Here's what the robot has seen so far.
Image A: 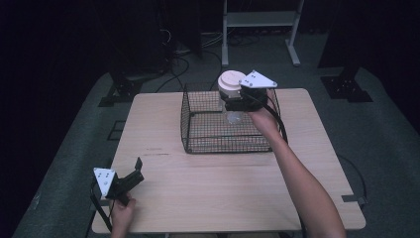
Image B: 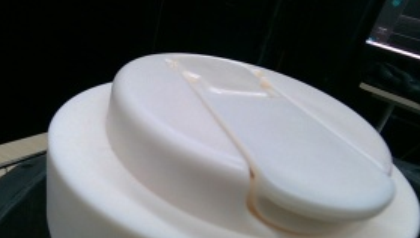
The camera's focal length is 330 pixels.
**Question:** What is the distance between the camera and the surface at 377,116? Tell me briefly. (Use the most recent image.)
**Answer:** It's 165 centimetres away.

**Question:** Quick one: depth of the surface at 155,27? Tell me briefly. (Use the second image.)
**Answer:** Estimated at 143 centimetres.

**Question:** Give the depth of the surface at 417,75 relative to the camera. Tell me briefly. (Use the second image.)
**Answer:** Somewhere near 154 centimetres.

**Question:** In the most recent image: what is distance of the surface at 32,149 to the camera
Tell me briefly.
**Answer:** Roughly 50 centimetres from the viewpoint.

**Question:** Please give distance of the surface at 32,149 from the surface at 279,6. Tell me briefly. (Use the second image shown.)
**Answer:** 127 centimetres or so.

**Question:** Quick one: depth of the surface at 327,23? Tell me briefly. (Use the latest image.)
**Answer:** Approximately 142 centimetres.

